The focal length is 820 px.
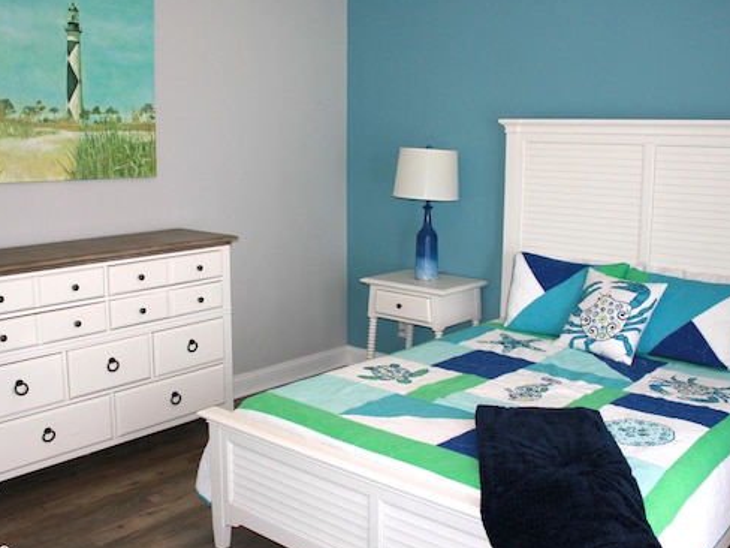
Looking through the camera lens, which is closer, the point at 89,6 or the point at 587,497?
the point at 587,497

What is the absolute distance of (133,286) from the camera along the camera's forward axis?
344 centimetres

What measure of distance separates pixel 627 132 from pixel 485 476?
2.07 meters

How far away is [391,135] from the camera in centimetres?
464

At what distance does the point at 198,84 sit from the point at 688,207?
2.37 m

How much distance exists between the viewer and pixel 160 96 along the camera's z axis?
12.7 feet

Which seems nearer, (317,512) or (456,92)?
(317,512)

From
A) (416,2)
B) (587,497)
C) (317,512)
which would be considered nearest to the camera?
(587,497)

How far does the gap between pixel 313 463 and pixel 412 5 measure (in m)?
2.83

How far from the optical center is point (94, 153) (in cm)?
365

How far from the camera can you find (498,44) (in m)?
4.13

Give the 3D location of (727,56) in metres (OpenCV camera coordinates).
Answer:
(1.51, -0.90, 3.42)

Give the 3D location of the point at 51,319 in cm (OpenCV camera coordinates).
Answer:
(-121, 18, 317)

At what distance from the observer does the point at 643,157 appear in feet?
11.9

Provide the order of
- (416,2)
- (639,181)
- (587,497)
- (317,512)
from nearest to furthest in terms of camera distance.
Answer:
1. (587,497)
2. (317,512)
3. (639,181)
4. (416,2)

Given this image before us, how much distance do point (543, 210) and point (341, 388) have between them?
5.37ft

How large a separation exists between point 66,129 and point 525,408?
7.47ft

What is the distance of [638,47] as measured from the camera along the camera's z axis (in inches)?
144

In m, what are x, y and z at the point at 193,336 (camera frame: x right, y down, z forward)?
(-0.78, 0.28, 3.72)

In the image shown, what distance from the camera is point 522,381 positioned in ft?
9.79

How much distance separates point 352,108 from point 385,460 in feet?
9.34

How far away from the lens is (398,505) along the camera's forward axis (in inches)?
90.9

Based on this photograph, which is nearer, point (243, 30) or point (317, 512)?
point (317, 512)
